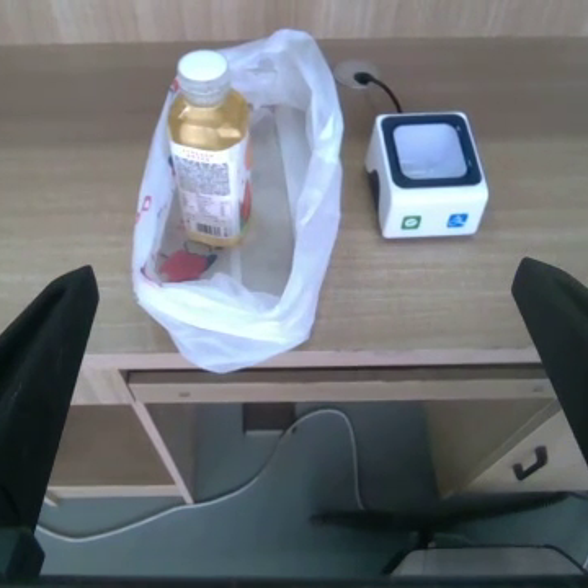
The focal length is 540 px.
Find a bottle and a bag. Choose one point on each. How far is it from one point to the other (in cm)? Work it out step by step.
Bottle: at (211, 108), depth ≈ 38.7 cm
Bag: at (237, 312), depth ≈ 37.2 cm
Gap across the image ≈ 14.8 cm
Depth gap = 38.7 − 37.2 = 1.5 cm
Straight-line distance = √(gap across the image² + depth gap²) = √(14.8² + 1.5²) = 14.9 cm
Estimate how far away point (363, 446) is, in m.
1.09
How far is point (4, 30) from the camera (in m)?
0.67
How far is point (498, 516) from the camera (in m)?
1.04
